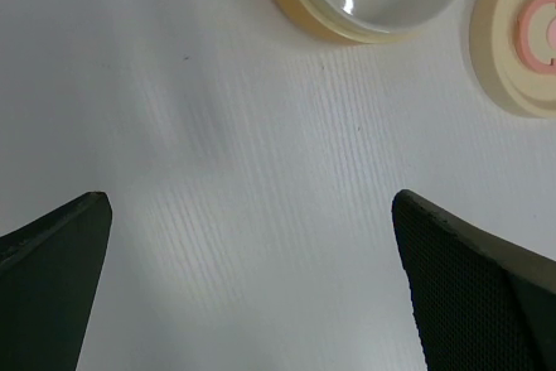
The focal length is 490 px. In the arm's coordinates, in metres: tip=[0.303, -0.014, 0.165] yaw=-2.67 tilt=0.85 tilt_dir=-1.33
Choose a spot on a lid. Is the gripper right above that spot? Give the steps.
Lid: pixel (546, 29)
Where the gripper would land: (189, 160)
Offset right in the picture ~ 0.240 m
Offset up in the picture ~ 0.083 m
Picture right, in the arm's axes = (cos(yaw), sin(yaw)) = (cos(-2.67), sin(-2.67)) = (-0.891, -0.454)
Picture up, in the arm's axes = (-sin(yaw), cos(yaw)) = (0.454, -0.891)
Move = offset right * picture right + offset up * picture up = 0.240 * (-0.891, -0.454) + 0.083 * (0.454, -0.891) = (-0.176, -0.183) m
Target = tip + move = (0.303, -0.014) + (-0.176, -0.183) = (0.127, -0.197) m
Length of the move = sqrt((-0.176)**2 + (-0.183)**2) = 0.254 m
Lined up (within 0.02 m)? 0.254 >= 0.02, so no
